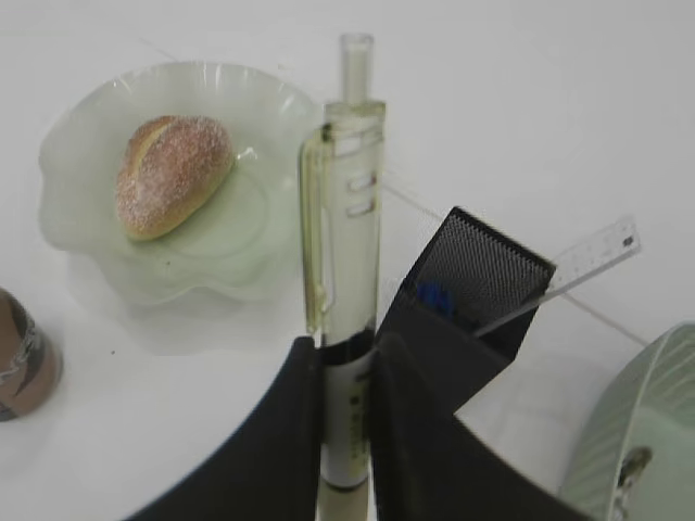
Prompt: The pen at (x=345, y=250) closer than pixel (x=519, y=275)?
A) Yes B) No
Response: A

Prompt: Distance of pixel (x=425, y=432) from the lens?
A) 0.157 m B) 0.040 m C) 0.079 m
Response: C

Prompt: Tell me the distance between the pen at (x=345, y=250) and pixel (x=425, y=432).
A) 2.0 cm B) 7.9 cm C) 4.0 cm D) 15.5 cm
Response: C

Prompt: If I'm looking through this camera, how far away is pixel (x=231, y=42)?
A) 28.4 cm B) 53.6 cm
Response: B

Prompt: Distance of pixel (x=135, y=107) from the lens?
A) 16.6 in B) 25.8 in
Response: A

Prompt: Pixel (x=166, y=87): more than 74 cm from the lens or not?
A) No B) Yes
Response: A

